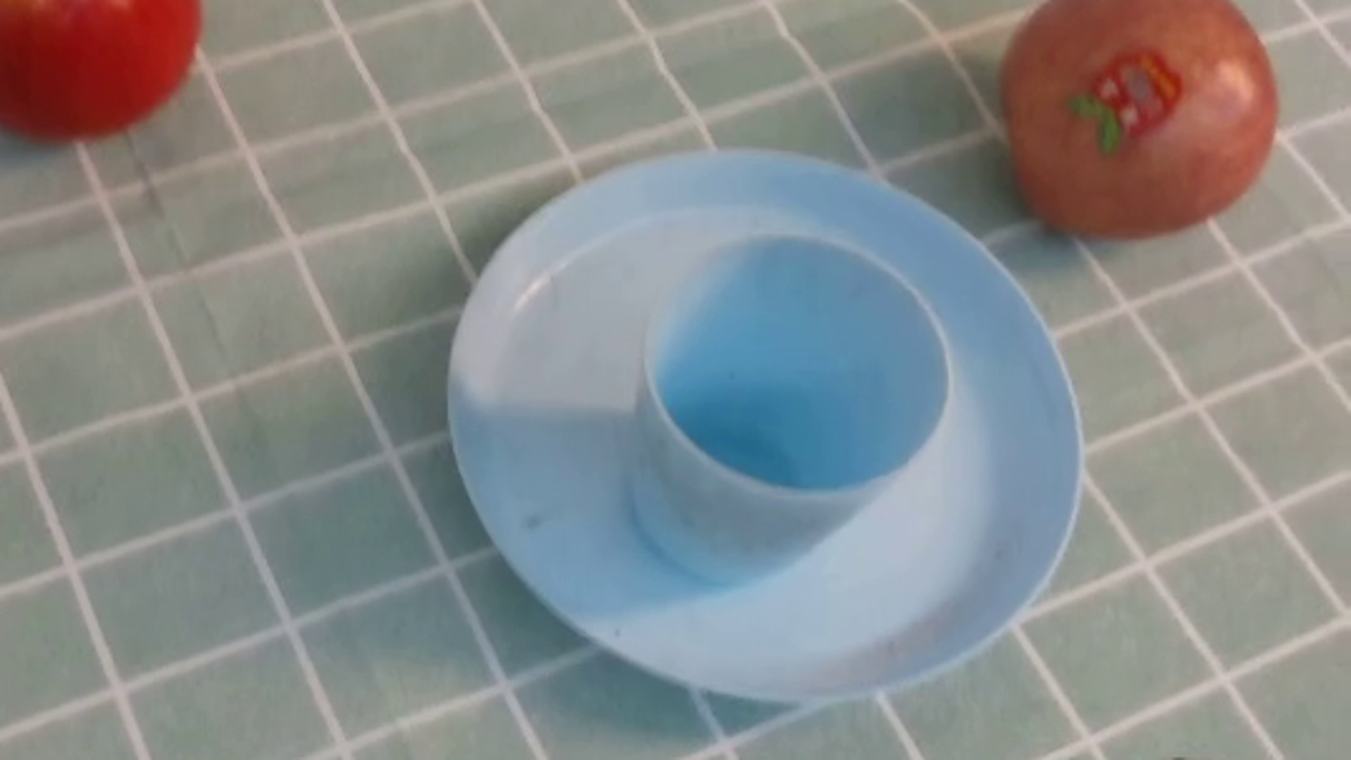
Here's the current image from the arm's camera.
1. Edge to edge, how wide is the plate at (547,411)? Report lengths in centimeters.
Around 19.1 centimeters
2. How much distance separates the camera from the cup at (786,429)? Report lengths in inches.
Around 17.6 inches
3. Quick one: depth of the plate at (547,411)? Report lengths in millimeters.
Around 457 millimeters
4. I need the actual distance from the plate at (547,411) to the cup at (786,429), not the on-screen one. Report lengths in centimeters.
Around 7.1 centimeters
